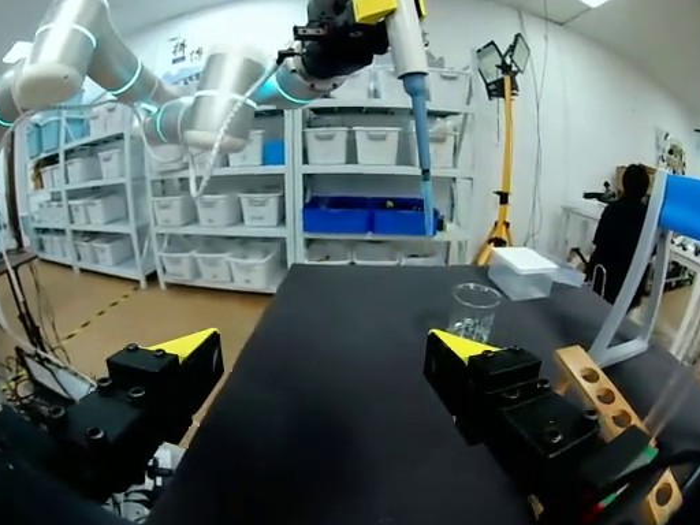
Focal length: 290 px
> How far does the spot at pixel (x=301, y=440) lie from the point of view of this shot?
22.8 cm
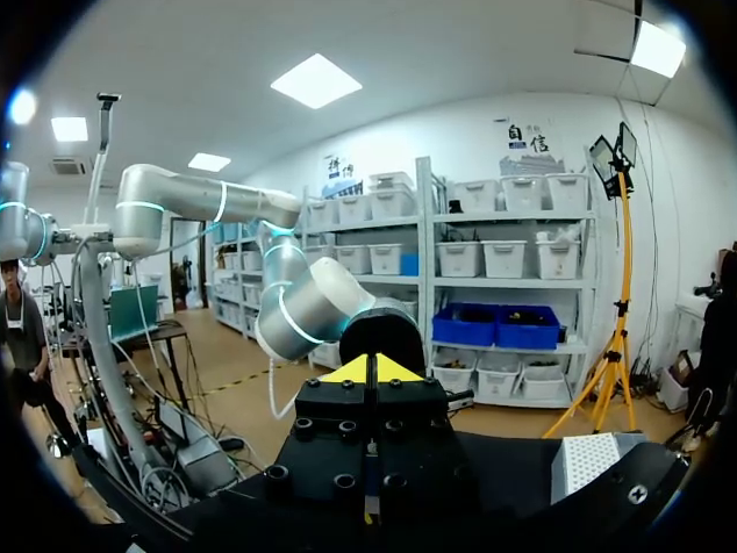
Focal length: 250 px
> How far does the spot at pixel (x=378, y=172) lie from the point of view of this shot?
235.0 cm
